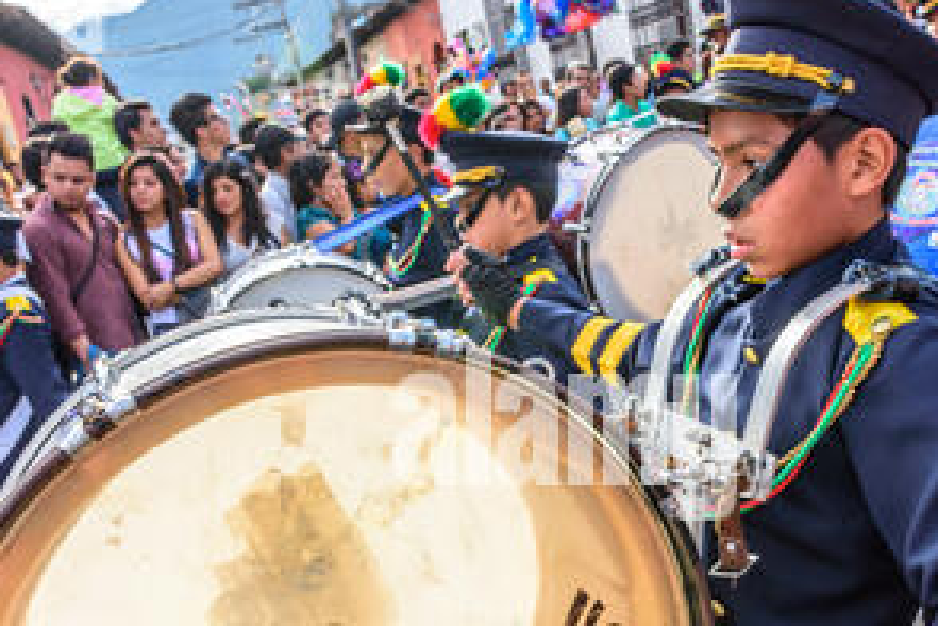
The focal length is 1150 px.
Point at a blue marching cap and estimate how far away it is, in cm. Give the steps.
Position in the image: (502, 158)
Edge pixels: (441, 151), (566, 151)
Size in the image = 566 − 441 = 125 px
Actual size ≈ 21.5 cm
Depth = focal length × actual size ÷ size in the image = 1150 × 21.5 ÷ 125 = 197.8 cm
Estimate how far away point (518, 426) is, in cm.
97.4
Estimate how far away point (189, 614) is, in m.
0.94
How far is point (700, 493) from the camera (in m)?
0.99
